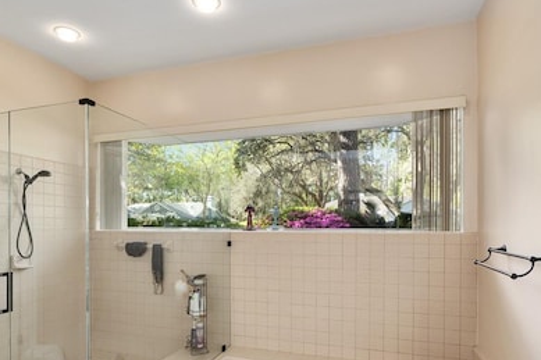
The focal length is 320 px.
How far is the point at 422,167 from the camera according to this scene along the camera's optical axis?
2224 millimetres

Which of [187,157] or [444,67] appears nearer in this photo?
[444,67]

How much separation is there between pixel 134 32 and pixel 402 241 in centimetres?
231

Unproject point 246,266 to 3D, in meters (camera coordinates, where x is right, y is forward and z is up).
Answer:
(-0.19, 2.43, -0.69)

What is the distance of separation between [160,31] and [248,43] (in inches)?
23.7

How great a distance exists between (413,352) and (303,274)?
0.89 meters

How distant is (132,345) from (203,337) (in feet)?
1.75

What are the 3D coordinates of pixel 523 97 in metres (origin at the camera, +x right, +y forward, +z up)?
(1.13, 1.52, 0.35)

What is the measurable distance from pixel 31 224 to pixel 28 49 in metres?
1.42

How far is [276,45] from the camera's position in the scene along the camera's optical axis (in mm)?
2498

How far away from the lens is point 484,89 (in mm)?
2044

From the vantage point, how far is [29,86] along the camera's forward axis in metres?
2.56

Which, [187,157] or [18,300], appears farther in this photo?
[187,157]

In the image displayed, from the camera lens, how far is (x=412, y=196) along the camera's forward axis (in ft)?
7.44

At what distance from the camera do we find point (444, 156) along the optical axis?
2.16 meters

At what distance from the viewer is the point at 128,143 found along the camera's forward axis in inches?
89.4

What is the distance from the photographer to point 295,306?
227 centimetres

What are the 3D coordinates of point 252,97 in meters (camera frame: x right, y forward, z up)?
(-0.14, 2.58, 0.60)

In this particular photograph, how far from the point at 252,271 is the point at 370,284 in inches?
34.2

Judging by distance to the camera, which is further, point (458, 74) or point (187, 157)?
point (187, 157)

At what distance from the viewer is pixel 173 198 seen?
7.92ft
